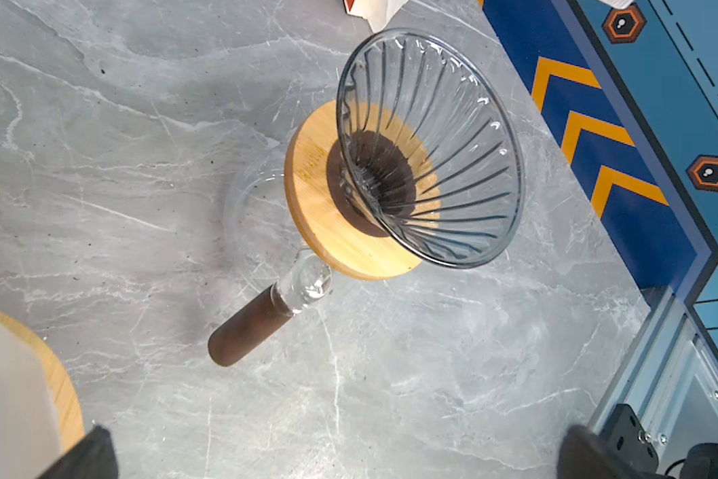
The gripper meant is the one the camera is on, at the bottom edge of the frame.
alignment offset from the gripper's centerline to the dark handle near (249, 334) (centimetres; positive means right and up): -4.8, -9.3
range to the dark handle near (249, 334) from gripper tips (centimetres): 17.0
